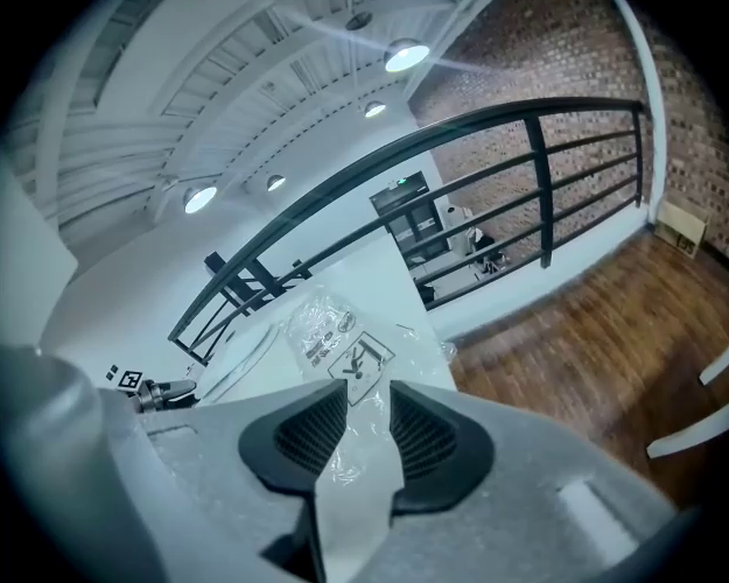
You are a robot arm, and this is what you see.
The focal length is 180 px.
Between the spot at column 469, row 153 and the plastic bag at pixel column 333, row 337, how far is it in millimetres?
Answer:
Approximately 4898 millimeters.
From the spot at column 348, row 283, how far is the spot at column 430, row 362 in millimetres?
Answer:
Just about 261 millimeters.
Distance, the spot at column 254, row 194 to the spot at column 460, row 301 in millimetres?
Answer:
Looks like 6671 millimeters.
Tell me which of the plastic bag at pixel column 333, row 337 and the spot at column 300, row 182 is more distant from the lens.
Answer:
I think the spot at column 300, row 182.
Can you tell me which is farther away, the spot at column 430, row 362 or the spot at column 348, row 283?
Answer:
The spot at column 348, row 283 sits farther back.
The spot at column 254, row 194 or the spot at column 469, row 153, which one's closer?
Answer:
The spot at column 469, row 153 is the nearer one.
